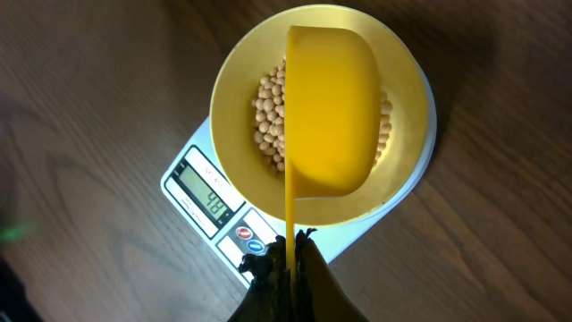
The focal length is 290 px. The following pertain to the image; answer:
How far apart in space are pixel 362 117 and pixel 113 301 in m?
0.348

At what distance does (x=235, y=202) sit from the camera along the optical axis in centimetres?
24.0

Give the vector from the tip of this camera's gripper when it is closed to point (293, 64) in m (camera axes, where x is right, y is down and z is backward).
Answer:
(0.003, -0.065, 0.004)

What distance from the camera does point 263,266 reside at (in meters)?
0.081

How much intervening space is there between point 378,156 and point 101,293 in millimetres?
327

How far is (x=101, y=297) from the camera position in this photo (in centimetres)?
31.6

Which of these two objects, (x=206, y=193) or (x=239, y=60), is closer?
(x=239, y=60)

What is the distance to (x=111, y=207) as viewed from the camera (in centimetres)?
30.1

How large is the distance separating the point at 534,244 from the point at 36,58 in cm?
49.0

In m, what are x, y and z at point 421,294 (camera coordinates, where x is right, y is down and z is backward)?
(0.108, 0.106, -0.226)

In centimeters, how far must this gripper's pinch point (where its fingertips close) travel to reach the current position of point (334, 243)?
13.2

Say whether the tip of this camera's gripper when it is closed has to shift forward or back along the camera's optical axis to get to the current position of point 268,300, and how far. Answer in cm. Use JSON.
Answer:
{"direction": "back", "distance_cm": 3.2}

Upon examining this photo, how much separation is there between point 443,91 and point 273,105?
0.126 metres

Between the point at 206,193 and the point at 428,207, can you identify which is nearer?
the point at 428,207

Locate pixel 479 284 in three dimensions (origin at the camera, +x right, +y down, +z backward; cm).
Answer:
(14.6, 9.4, -21.4)

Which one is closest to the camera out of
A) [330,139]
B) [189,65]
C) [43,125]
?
[330,139]

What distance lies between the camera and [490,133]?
20.5cm

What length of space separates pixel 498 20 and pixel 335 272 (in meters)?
0.222

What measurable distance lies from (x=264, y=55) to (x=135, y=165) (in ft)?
0.621

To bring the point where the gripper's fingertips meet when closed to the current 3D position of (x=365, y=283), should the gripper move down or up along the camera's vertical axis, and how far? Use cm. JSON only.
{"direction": "down", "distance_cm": 6.7}

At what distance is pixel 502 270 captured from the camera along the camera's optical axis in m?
0.210

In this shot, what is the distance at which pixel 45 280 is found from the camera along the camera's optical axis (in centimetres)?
33.7

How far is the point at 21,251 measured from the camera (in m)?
0.345

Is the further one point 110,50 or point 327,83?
point 110,50

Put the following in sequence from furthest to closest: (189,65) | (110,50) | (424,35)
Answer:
(110,50), (189,65), (424,35)

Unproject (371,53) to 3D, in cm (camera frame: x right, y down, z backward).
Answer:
(3.1, -3.7, -10.1)

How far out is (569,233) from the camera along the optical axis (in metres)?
0.197
